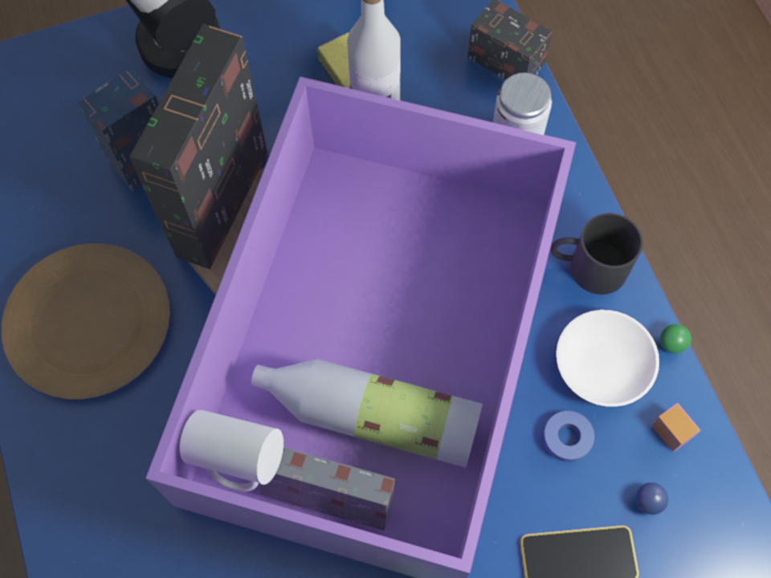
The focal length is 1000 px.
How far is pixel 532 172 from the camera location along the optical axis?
146.3 cm

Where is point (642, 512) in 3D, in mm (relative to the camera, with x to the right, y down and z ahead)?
(346, 302, 1354)

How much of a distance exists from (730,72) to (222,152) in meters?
1.618

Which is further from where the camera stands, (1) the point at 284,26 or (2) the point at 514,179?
(1) the point at 284,26

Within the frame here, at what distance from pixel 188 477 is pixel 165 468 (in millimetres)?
119

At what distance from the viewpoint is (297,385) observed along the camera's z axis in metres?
1.339

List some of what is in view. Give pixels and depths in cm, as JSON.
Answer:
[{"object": "bowl", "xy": [607, 358], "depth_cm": 143.7}, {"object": "box", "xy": [202, 146], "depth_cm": 130.6}]

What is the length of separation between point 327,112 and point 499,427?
0.543 meters

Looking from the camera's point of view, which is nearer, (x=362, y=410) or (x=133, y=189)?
(x=362, y=410)

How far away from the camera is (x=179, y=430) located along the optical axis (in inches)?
49.11

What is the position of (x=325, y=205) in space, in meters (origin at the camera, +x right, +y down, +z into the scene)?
(-0.092, -0.129, 1.538)

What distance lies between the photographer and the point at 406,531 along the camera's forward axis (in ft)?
4.403

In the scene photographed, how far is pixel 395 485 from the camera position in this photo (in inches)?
53.81

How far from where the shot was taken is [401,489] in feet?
4.477

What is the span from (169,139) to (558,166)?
0.547m

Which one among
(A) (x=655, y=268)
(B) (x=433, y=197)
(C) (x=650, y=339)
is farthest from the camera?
(A) (x=655, y=268)

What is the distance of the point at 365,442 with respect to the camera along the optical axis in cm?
139.0

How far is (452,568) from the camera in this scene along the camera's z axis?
1.167m
